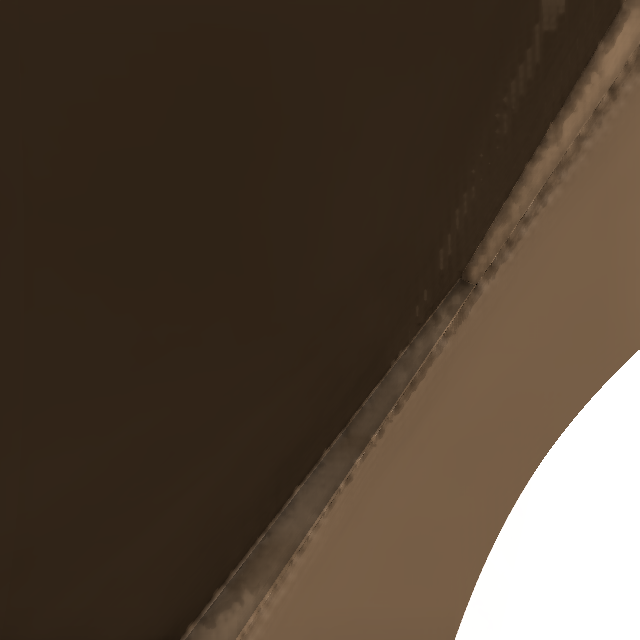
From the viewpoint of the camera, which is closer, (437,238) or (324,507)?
(437,238)

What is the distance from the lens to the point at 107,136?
0.260 ft

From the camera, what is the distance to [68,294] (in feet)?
0.30

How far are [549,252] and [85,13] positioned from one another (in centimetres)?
12.5

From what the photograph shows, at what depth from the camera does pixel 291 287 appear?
20.4cm

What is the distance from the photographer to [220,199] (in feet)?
0.39

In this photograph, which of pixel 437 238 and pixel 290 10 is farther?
pixel 437 238

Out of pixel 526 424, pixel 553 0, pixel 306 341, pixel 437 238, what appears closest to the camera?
pixel 526 424

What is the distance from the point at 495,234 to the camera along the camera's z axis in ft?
4.95

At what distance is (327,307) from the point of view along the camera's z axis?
27.9cm

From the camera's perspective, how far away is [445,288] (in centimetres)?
134.7

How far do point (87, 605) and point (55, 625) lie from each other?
0.02 m

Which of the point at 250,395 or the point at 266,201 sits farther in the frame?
the point at 250,395

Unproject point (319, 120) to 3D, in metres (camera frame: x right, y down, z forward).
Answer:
(0.000, -0.110, 0.139)

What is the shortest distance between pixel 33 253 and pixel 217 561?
2.260 feet

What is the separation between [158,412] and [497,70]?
50.1 centimetres

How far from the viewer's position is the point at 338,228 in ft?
0.69

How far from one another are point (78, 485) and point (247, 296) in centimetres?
14.2

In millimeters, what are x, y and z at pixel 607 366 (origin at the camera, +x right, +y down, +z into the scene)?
(16, 3, 14)

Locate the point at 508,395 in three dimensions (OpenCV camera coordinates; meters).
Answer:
(0.018, 0.007, 0.024)

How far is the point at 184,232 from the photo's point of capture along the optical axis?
0.373 ft

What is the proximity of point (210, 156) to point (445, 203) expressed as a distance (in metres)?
0.45

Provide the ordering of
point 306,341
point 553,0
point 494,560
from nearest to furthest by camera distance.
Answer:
point 306,341 < point 553,0 < point 494,560
